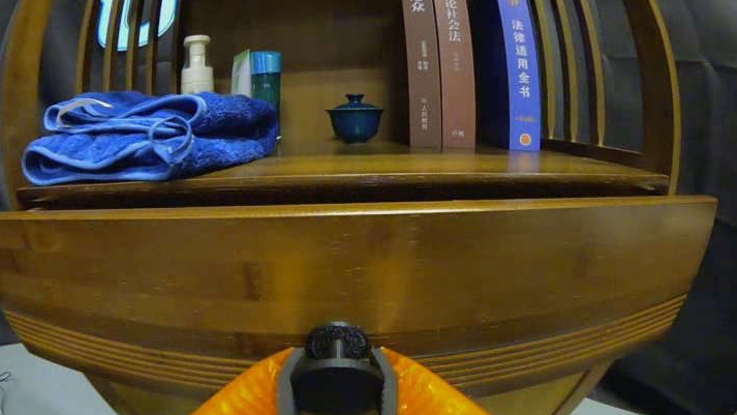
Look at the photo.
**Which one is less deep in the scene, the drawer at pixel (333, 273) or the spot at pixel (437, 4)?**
The drawer at pixel (333, 273)

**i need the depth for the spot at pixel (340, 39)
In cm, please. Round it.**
47 cm

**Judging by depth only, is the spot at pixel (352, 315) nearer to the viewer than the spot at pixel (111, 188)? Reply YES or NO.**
YES

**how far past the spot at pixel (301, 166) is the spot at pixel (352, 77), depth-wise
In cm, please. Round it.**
28 cm

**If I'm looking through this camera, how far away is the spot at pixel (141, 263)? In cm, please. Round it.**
13 cm

